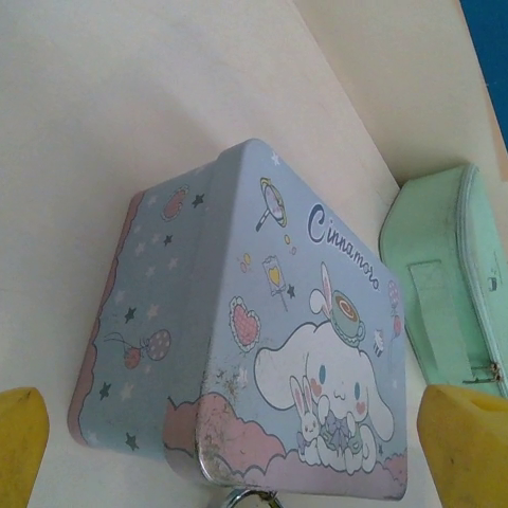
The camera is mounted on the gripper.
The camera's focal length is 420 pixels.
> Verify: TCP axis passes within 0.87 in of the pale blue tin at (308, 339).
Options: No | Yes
No
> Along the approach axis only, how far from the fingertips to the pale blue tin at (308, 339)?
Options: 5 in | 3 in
3 in
